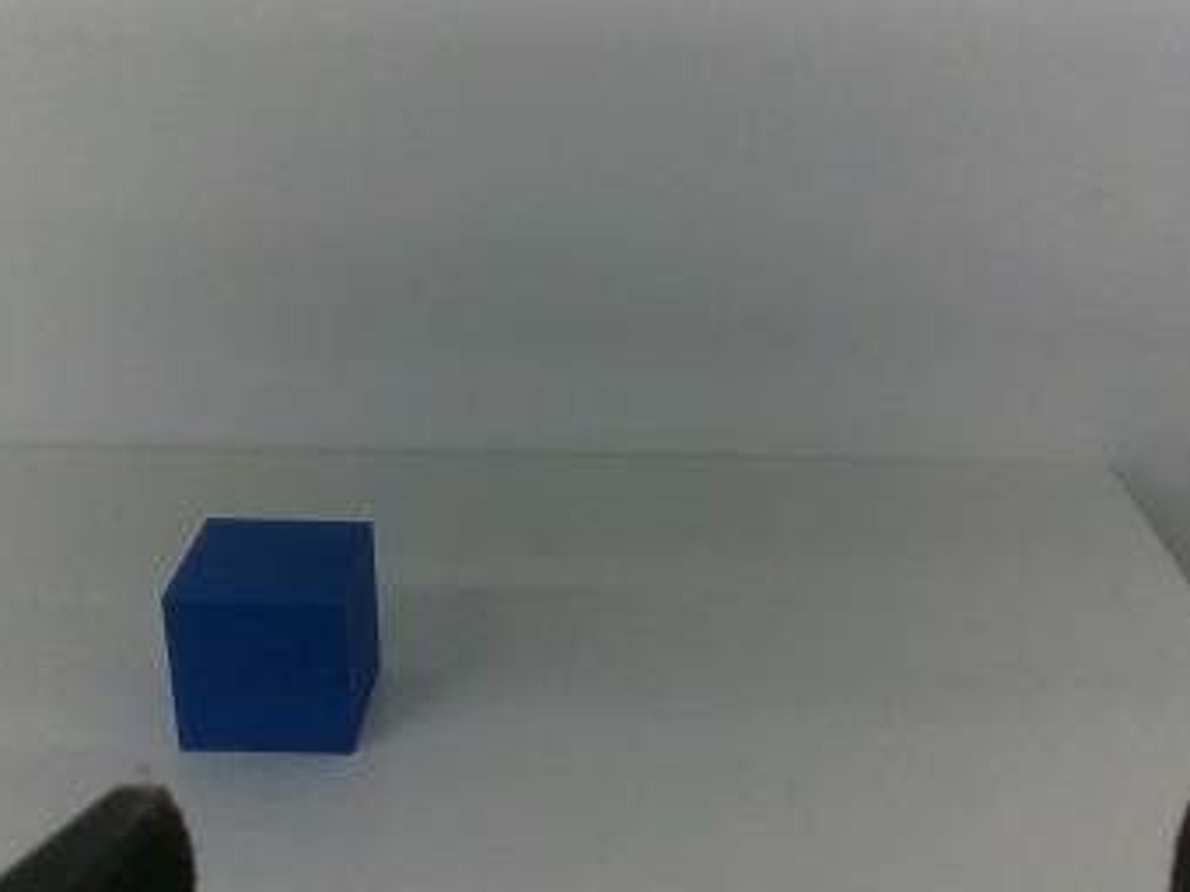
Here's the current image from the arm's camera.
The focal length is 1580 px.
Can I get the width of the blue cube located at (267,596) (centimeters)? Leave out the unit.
6.1
